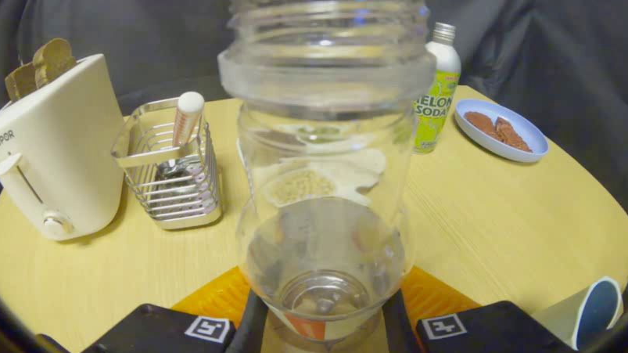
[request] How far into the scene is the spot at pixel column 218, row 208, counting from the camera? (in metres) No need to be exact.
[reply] 0.21 metres
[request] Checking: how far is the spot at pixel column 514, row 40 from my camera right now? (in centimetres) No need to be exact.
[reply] 58 centimetres
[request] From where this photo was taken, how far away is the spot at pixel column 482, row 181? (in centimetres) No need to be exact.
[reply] 28 centimetres
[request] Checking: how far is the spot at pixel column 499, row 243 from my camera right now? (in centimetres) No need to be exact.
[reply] 20 centimetres
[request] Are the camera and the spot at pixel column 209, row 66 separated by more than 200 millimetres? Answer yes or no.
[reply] yes
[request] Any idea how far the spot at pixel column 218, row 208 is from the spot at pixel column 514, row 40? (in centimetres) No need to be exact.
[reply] 107 centimetres
